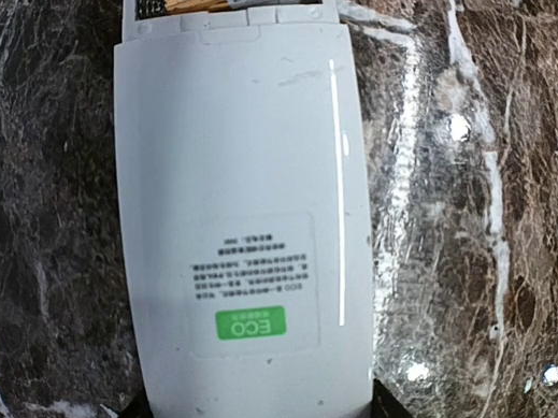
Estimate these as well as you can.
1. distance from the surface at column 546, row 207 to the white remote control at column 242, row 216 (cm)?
approximately 10 cm
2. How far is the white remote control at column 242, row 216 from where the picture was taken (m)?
approximately 0.07 m
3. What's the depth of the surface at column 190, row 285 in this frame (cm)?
approximately 7 cm
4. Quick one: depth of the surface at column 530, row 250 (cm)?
approximately 10 cm
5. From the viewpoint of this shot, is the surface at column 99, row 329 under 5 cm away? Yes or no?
no
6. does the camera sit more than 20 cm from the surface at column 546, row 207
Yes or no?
no
